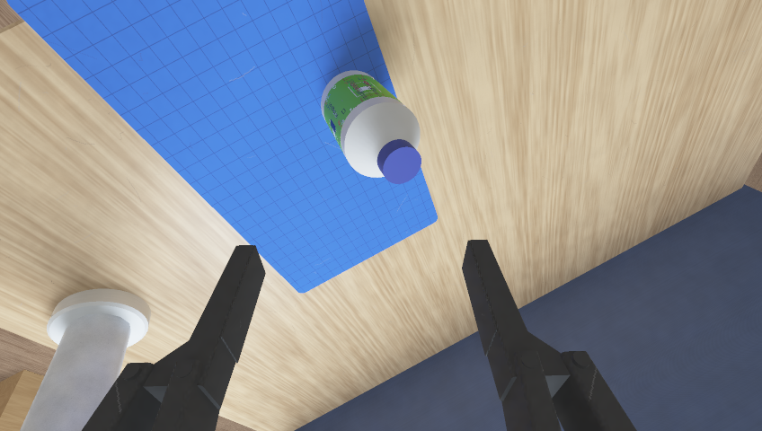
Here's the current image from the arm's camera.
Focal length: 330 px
If the end effector travels 0.081 m straight along where it's pointed, does it stop short of the bottle? Write 1 for yes and 0 for no.
1
If the end effector travels 0.39 m straight along where it's pointed, does it stop short of the point at (350, 262)? Write 1 for yes and 0 for no.
0
If the end effector travels 0.076 m straight along where it's pointed, does it stop short of the point at (110, 149)? Write 1 for yes and 0 for no.
1
If the end effector travels 0.1 m straight along where it's pointed, does it stop short of the point at (395, 224)? Write 1 for yes and 0 for no.
1
By how much, and which way, is the bottle off to the side of the gripper? I need it in meters.
right: 0.004 m
Do I correct left or right to get aligned with the point at (395, 224)?
right
Is the point at (350, 262) to the gripper's left or to its right?
left
how much to nudge the hand left or right for the point at (110, 149)
I need it in meters.
left: 0.225 m
